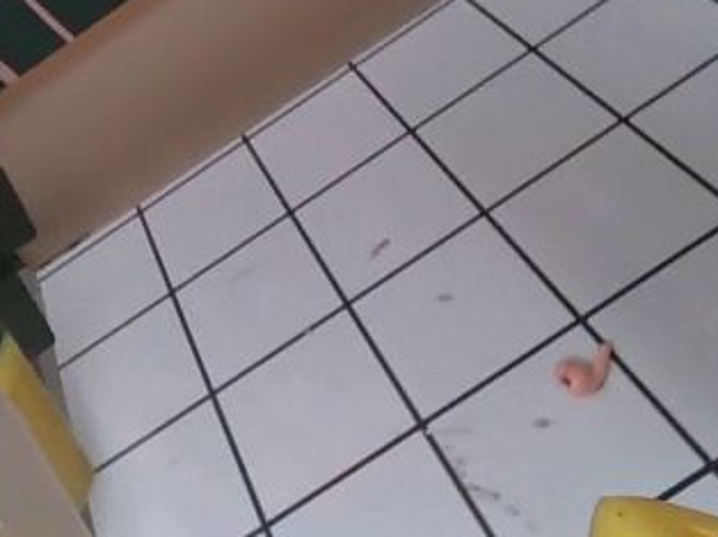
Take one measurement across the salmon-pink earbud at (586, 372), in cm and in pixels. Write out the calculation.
Real span ≈ 2.8 cm
Edge pixels: (560, 384), (613, 362)
Span in the image = √((613 - 560)² + (384 - 362)²) = 57 px
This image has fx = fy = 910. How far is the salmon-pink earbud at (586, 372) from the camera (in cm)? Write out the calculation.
Distance from the camera = focal length × real span / span in the image = 910 × 2.8 / 57 = 44.7 cm
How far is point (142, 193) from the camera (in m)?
0.724
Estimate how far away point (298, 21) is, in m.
0.752
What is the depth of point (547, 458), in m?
0.434
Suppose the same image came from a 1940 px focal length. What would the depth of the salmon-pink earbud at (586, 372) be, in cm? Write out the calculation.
Distance from the camera = focal length × real span / span in the image = 1940 × 2.8 / 57 = 95.3 cm
